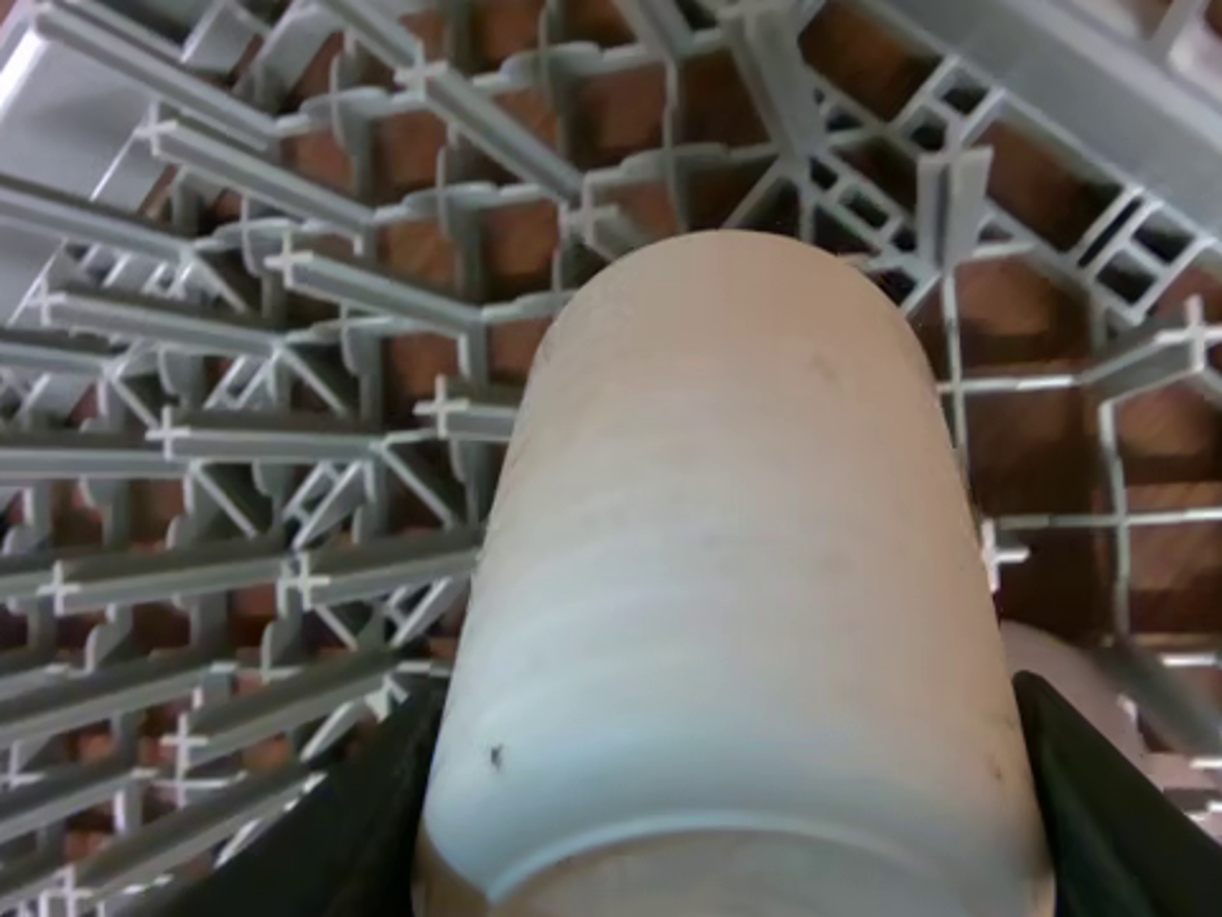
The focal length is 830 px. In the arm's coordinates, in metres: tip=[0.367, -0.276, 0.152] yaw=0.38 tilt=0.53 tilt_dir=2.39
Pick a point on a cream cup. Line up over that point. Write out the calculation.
Cream cup: pixel (729, 561)
Where the gripper would land: (706, 758)
Offset right in the image ≈ 0.005 m
Offset up in the image ≈ 0.024 m
Image right, in the arm's axes = (cos(yaw), sin(yaw)) = (cos(0.38), sin(0.38)) = (0.929, 0.371)
Image up, in the arm's axes = (-sin(yaw), cos(yaw)) = (-0.371, 0.929)
Move = offset right · image right + offset up · image up = 0.005 · (0.929, 0.371) + 0.024 · (-0.371, 0.929) = (-0.004, 0.024) m
Goal = tip + move = (0.367, -0.276) + (-0.004, 0.024) = (0.363, -0.252) m
Distance to move = √((-0.004)² + 0.024²) = 0.024 m
Lined up already (within 0.02 m)? 0.024 ≥ 0.02, so no
